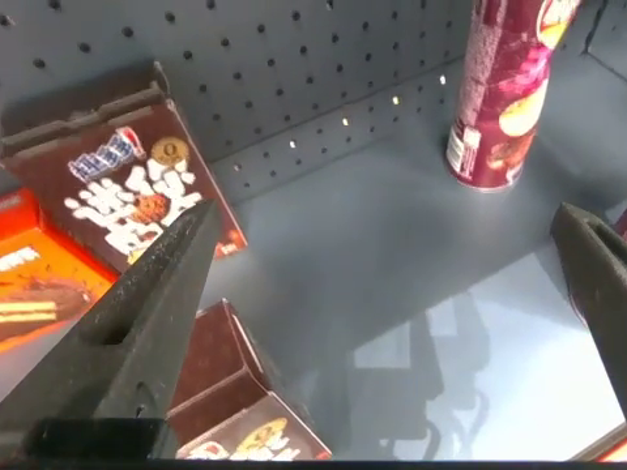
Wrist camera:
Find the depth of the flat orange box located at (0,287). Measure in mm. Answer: About 287 millimetres from the camera.
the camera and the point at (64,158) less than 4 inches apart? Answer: Nope.
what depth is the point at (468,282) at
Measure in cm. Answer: 30.8 centimetres.
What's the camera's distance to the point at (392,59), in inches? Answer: Roughly 13.4 inches.
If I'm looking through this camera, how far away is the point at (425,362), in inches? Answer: About 11.1 inches from the camera.
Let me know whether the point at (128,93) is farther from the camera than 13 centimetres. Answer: Yep.
